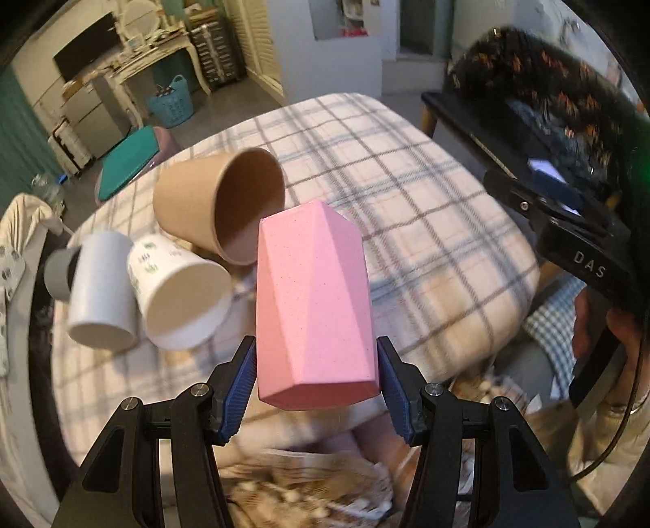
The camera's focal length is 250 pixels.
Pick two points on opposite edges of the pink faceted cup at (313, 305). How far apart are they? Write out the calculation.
True size ≈ 4.9 cm
Opposite edges: (256, 310), (371, 301)
Apparent size = √((371 − 256)² + (310 − 301)²) = 115 px
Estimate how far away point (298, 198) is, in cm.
22.8
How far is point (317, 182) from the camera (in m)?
0.235
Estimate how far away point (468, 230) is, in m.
0.192
